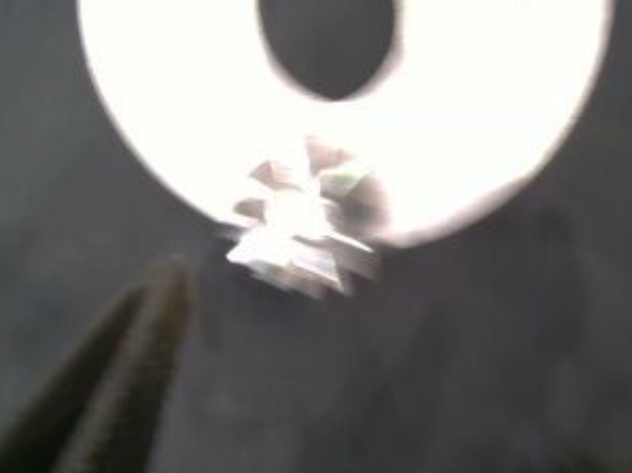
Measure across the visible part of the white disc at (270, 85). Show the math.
Real size ≈ 15.0 cm
Endpoints: (96, 85), (590, 85)
Size in the image = 590 - 96 = 494 px
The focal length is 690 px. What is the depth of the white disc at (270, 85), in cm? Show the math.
Depth = focal length · real size / size in the image = 690 · 15.0 / 494 = 21.0 cm
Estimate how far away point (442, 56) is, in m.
0.204
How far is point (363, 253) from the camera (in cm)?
22.4
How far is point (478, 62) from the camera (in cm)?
20.4
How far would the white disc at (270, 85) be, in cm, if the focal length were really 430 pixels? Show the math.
Depth = focal length · real size / size in the image = 430 · 15.0 / 494 = 13.1 cm
